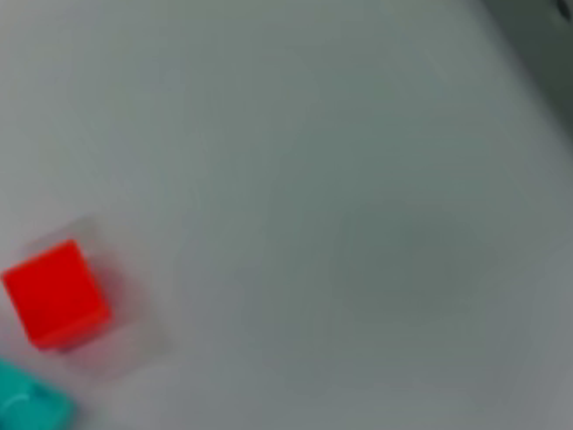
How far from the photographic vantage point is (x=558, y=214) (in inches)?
8.45

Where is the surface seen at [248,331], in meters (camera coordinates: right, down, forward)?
(-0.007, 0.023, 0.208)

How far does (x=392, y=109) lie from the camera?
0.727 feet

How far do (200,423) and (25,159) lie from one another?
0.215 feet

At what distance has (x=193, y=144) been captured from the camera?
220mm

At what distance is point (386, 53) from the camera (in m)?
0.23

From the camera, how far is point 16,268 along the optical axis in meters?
0.20

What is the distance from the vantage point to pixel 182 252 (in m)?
0.21

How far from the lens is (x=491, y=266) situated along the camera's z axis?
0.694 ft

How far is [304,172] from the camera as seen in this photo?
0.22 metres

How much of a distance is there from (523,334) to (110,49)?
0.341 feet

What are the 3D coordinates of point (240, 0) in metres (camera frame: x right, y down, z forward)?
(-0.010, -0.047, 0.229)

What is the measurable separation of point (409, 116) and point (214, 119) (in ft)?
0.14

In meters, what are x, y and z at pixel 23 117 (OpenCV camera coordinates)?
(-0.055, -0.020, 0.222)

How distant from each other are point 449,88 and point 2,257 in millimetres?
99

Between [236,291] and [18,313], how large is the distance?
1.66 inches

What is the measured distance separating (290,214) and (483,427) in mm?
56

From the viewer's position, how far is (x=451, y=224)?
0.21 meters
